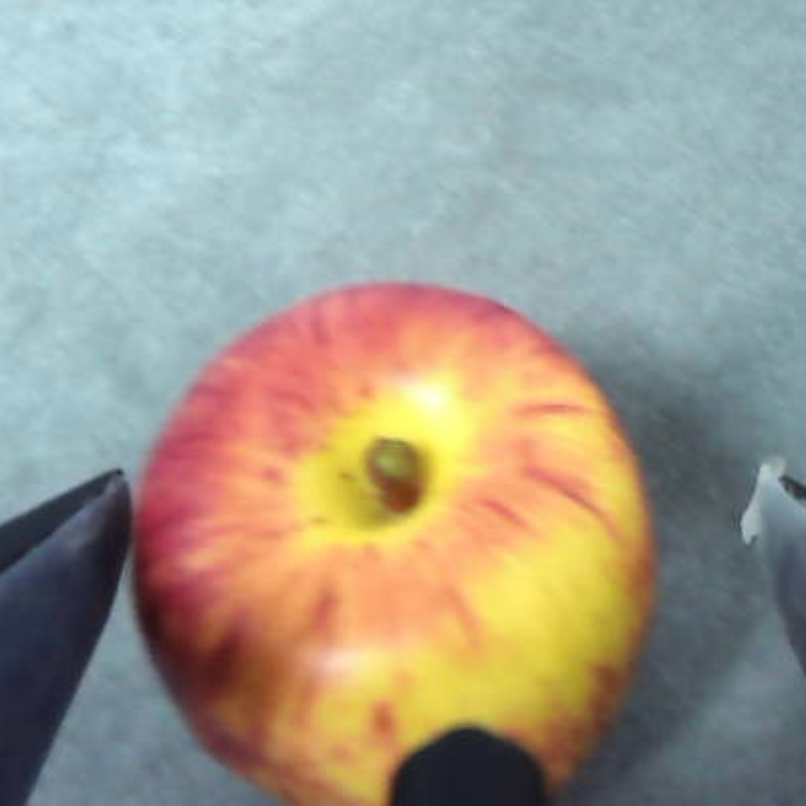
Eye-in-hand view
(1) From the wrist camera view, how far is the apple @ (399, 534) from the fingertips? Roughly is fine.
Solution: ~0.03 m
